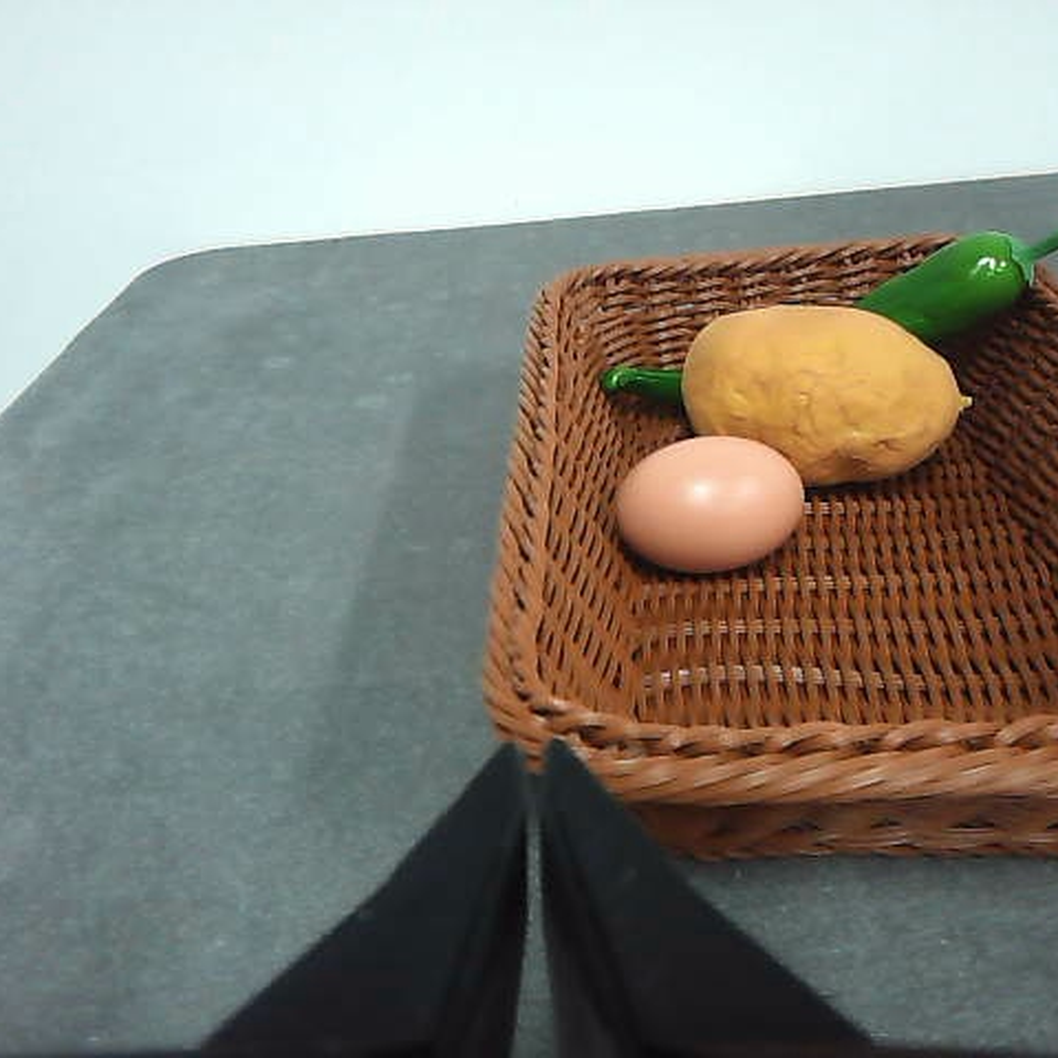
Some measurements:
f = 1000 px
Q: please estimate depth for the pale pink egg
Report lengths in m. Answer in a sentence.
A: The distance between the lens and the pale pink egg is 0.30 m.
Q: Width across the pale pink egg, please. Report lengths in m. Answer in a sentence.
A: A grasp on the pale pink egg requires a jaw opening of about 0.06 m.
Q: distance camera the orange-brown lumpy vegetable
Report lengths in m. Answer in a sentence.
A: From the lens, the orange-brown lumpy vegetable is about 0.33 m away.
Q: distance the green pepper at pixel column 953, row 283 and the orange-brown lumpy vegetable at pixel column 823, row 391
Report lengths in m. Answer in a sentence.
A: The straight-line distance between the green pepper and the orange-brown lumpy vegetable is 0.09 m.
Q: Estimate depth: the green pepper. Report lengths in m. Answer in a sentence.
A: Measured from the camera, the green pepper is 0.37 m away.
